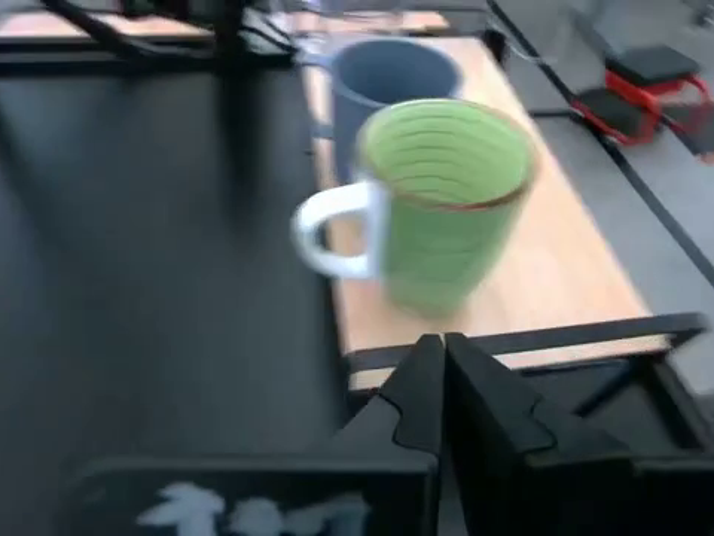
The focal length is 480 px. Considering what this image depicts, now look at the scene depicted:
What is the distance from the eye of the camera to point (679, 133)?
83.88 inches

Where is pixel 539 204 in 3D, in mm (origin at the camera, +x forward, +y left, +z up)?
(349, -136, 47)

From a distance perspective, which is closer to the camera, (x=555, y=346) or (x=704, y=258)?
(x=555, y=346)

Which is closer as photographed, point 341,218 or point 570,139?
point 341,218

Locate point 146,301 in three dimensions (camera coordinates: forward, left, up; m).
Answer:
(0.470, 0.198, -0.032)

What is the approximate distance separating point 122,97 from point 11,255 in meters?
0.281

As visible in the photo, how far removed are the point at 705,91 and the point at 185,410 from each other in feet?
9.614

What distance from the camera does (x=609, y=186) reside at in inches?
72.59

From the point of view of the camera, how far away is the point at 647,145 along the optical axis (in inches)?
81.16

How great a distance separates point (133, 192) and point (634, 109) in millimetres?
2386

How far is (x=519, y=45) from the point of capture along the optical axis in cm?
264.0

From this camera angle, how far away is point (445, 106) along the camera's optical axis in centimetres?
24.9

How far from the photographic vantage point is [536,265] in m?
0.312

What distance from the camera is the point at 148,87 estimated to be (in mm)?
691

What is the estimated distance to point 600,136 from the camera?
6.805 ft

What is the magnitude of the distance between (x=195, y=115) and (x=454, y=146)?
50.2cm

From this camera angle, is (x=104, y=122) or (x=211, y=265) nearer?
(x=211, y=265)

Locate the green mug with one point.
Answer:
[439,201]
